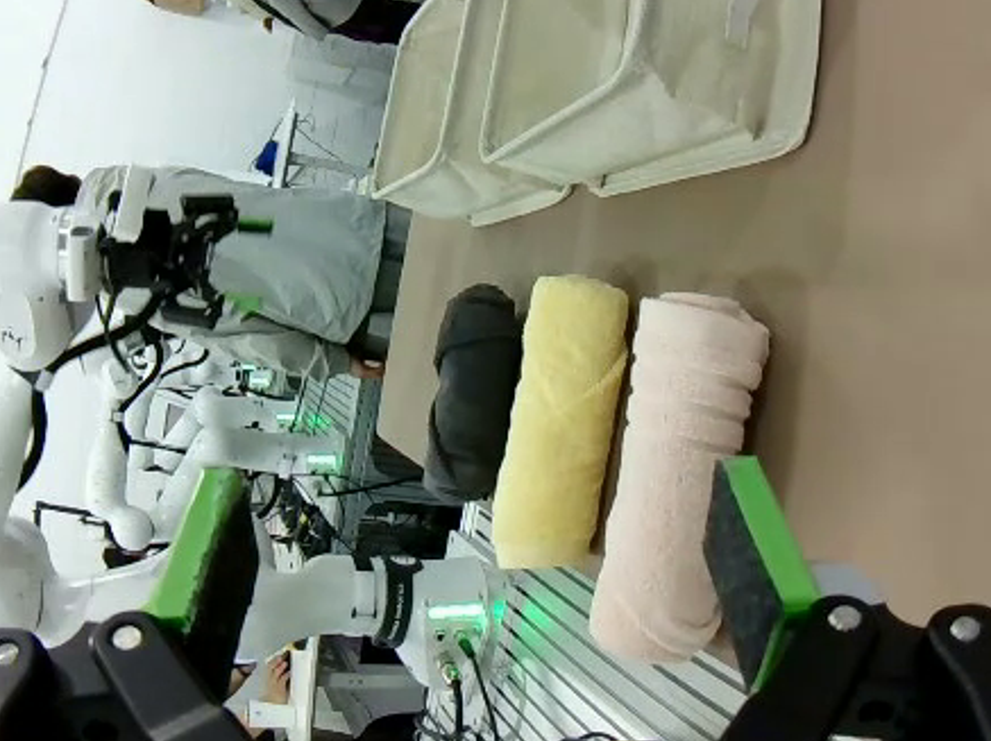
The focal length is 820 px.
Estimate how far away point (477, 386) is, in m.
0.774
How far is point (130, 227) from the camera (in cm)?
74.9
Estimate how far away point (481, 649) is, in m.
1.034
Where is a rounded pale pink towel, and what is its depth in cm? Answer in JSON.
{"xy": [699, 343], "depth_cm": 44.9}
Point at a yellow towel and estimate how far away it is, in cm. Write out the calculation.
Pixel: (563, 422)
Edge pixels: (535, 568), (587, 280)
Size in pixels = √((587 - 535)² + (568 - 280)²) = 293 px
Actual size ≈ 21.8 cm
Distance from the camera = focal length × actual size / size in pixels = 820 × 21.8 / 293 = 61.0 cm
